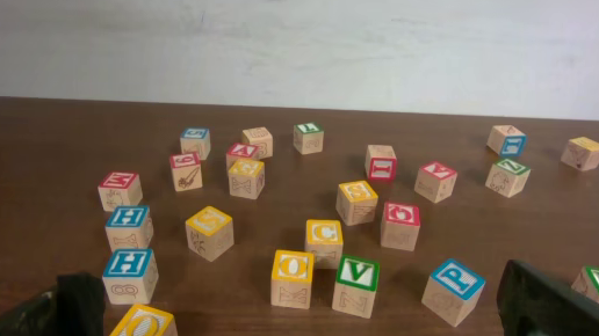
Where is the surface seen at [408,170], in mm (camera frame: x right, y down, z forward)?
(135, 3, 473)

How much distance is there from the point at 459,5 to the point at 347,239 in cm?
39.5

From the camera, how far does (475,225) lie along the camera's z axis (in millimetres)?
389

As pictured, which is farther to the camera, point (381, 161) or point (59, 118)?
point (59, 118)

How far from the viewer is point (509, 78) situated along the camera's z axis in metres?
0.590

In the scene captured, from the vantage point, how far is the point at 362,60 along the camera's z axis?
0.583m

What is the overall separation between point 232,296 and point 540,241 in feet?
0.974

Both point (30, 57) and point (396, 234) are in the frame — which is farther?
point (30, 57)

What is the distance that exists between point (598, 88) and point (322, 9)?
451mm

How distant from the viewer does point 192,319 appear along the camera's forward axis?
10.99 inches

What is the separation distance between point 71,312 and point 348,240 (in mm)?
299

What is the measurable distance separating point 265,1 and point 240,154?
256 mm

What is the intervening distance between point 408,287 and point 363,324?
55 mm

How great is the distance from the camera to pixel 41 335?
0.071 m

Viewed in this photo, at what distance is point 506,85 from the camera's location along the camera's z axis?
59.6 cm

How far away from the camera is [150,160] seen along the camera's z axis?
465mm

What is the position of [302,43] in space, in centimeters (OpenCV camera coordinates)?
(0.4, -19.1, 57.3)

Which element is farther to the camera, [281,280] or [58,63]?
[58,63]

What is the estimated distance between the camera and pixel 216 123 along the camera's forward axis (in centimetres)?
56.3

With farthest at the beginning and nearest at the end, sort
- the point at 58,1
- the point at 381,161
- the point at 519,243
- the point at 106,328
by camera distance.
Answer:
the point at 58,1 → the point at 381,161 → the point at 519,243 → the point at 106,328

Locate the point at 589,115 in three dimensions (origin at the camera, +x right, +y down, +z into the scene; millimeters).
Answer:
(472, -86, 618)

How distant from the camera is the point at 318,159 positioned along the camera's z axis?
1.593ft

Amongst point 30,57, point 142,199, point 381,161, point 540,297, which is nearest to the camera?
point 540,297
